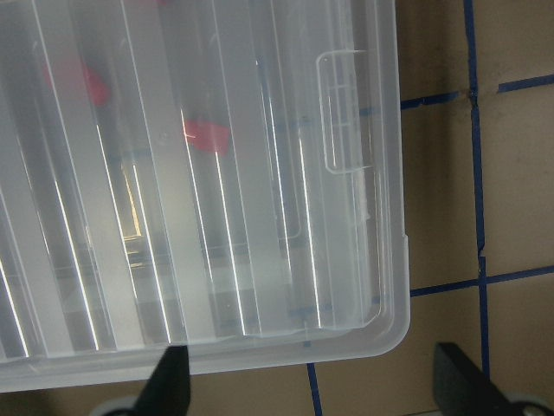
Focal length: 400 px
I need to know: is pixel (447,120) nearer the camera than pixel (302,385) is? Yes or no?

yes

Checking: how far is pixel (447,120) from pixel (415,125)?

Around 1.5 inches.

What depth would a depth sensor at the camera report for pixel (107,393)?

The camera is 21.4 inches from pixel (107,393).

